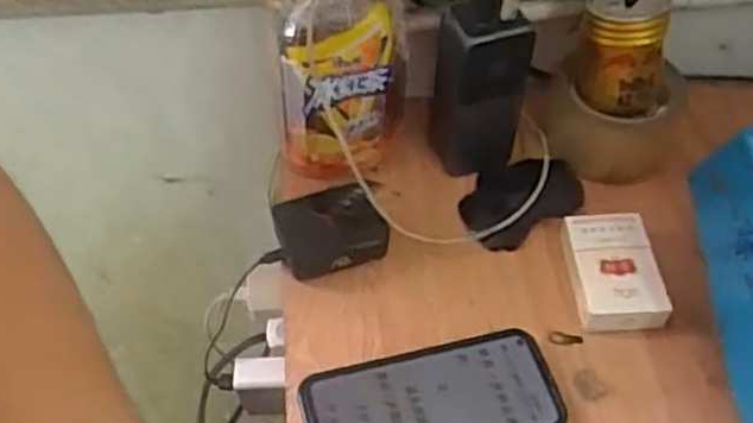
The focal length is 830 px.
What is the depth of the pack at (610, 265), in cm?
58.2
